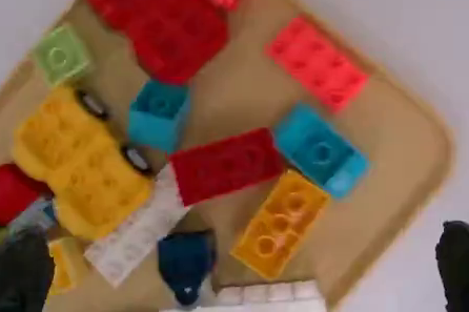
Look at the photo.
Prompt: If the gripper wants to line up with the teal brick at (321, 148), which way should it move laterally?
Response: right

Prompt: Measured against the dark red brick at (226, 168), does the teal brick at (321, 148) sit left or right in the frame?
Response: right

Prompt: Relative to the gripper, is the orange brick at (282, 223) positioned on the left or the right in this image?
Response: right

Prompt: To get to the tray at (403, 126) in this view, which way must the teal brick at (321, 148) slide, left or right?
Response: right

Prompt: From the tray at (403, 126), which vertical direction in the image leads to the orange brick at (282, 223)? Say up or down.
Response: down

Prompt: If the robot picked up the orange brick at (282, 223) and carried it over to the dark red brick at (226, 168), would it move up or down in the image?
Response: up

